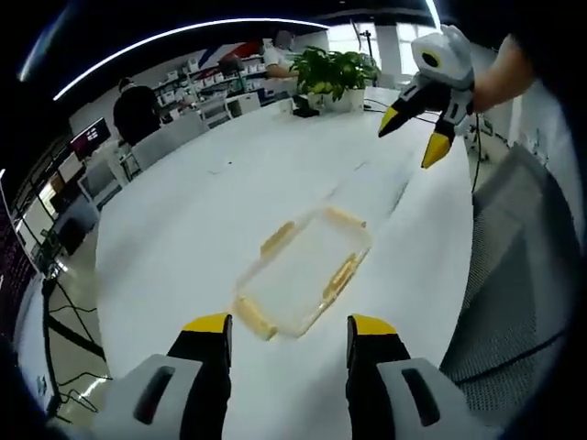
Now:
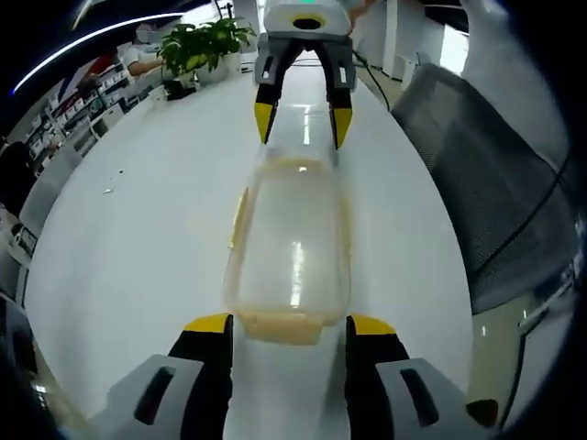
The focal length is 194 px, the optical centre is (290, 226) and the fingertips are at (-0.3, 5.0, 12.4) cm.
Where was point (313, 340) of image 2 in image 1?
[264, 337]
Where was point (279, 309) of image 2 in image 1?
[258, 306]
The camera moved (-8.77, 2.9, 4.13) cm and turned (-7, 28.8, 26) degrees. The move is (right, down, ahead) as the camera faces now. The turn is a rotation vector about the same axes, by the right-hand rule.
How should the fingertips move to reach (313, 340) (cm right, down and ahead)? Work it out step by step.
Same point in image 1: (264, 337)
Lens distortion: large, but it mostly cancels out here
Corrected for the turn = (264, 337) rotated by (7, -28.8, -26) degrees = (213, 343)
Shift in x = 213 - 313 = -100 px
Pixels from centre = 213 - 290 = -77 px
Depth = (focal length * move right - pixels from centre * move ahead) / shift = (194 * (-8.77) - (-77) * 4.13) / (-100) = (-1701.38 - (-318.01)) / (-100) = -1383.37 / (-100) = 13.8 cm
Right of the camera ~ 1.9 cm
Down from the camera ~ 9.3 cm
Offset = (right, down, depth) - fingertips = (1.9, 9.3, 13.8) - (-0.3, 5.0, 12.4) = (2.2, 4.3, 1.4) cm
Between the fingers? no
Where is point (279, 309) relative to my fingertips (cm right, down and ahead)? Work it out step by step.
Same point in image 1: (258, 306)
Lens distortion: small
Corrected for the turn = (258, 306) rotated by (7, -28.8, -26) degrees = (190, 322)
Shift in x = 190 - 279 = -89 px
Pixels from centre = 190 - 290 = -100 px
Depth = (focal length * move right - pixels from centre * move ahead) / shift = (194 * (-8.77) - (-100) * 4.13) / (-89) = (-1701.38 - (-413)) / (-89) = -1288.38 / (-89) = 14.5 cm
Right of the camera ~ -0.8 cm
Down from the camera ~ 6.6 cm
Offset = (right, down, depth) - fingertips = (-0.8, 6.6, 14.5) - (-0.3, 5.0, 12.4) = (-0.5, 1.6, 2.1) cm
Between the fingers? no
